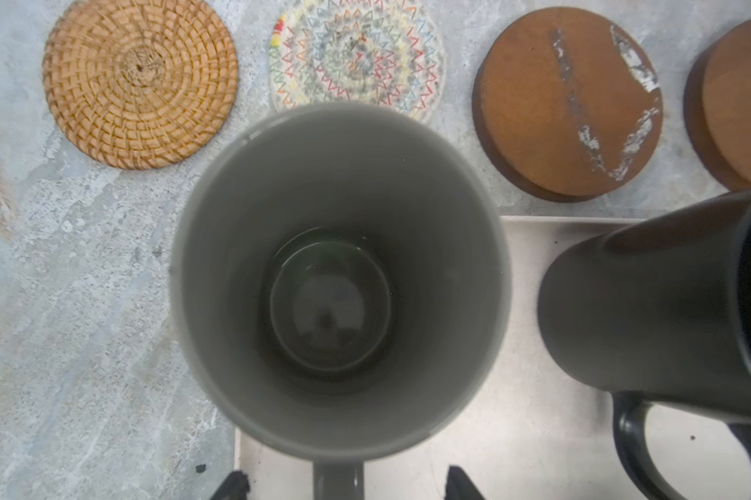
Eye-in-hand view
the tan woven rattan round at (139, 73) depth (from camera)	20.2 cm
grip width for the scratched dark brown round at (565, 103)	11.0 cm
range to the pale stitched woven round at (356, 43)	20.9 cm
